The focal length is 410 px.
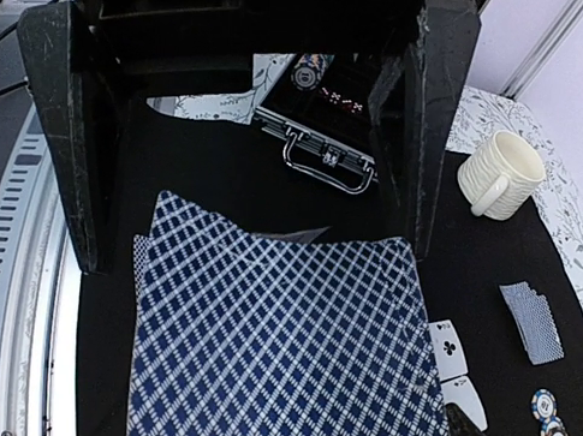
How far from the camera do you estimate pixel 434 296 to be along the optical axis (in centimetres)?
40.7

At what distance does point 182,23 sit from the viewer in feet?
0.389

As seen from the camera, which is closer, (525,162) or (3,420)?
(3,420)

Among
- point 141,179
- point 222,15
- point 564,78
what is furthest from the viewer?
point 564,78

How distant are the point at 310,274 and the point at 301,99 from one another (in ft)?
1.482

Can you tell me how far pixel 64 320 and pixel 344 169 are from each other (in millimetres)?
328

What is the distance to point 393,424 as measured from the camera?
65 mm

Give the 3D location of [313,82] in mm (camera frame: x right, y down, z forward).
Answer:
(27, -180, 522)

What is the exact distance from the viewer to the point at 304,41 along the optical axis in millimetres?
133

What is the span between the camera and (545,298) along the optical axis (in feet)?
1.468

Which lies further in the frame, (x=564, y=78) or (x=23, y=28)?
(x=564, y=78)

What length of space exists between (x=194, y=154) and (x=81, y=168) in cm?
33.2

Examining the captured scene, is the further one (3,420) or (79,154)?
(3,420)

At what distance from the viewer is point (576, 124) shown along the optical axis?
641 millimetres

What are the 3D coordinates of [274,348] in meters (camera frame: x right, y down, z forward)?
(-0.003, 0.024, 0.073)

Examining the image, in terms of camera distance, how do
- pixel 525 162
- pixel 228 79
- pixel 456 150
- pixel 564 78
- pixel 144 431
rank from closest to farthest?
pixel 144 431
pixel 228 79
pixel 525 162
pixel 456 150
pixel 564 78

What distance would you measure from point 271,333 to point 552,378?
0.462 metres

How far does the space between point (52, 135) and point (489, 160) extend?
484mm

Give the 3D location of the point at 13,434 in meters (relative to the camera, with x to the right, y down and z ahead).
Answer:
(-0.212, 0.159, 0.230)

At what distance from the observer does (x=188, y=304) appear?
0.074m

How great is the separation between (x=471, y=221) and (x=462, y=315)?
0.460 feet

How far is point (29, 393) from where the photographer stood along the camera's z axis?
0.824 ft

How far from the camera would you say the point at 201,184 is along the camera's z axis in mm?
405
